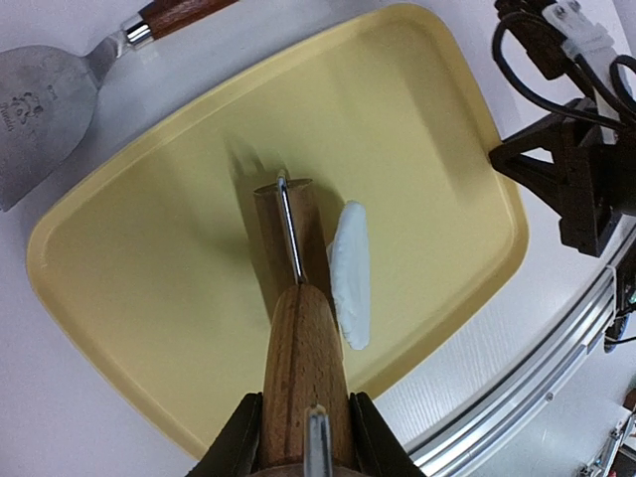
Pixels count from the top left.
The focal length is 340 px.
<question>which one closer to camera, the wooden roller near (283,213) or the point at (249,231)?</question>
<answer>the wooden roller near (283,213)</answer>
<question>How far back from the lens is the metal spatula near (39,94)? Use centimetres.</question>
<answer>13 cm</answer>
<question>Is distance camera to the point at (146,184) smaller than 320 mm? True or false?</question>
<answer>true</answer>
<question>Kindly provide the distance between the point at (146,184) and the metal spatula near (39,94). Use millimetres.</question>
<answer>83 mm</answer>
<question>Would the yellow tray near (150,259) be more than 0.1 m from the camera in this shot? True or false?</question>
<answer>true</answer>
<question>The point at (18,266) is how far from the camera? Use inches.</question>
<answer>6 in</answer>
